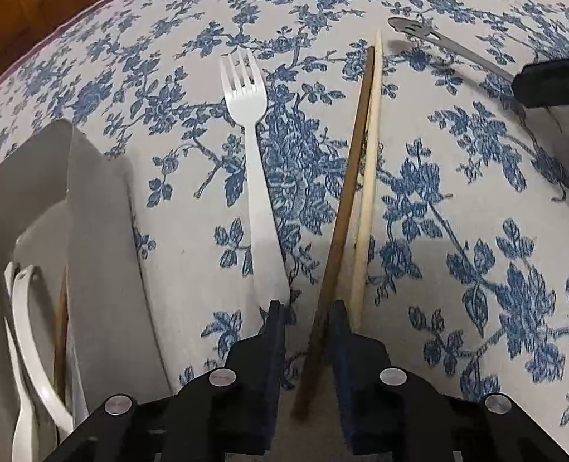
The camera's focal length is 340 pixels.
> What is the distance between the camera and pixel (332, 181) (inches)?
The camera is 6.2 inches from pixel (332, 181).
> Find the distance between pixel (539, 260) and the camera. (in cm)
11.7 centimetres, roughly.
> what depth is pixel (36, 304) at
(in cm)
Roughly 15.7 centimetres from the viewpoint.
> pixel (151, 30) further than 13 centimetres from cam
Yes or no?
Yes
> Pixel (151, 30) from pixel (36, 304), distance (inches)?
About 10.7 inches, straight-line.
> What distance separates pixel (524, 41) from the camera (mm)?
174 millimetres, roughly.
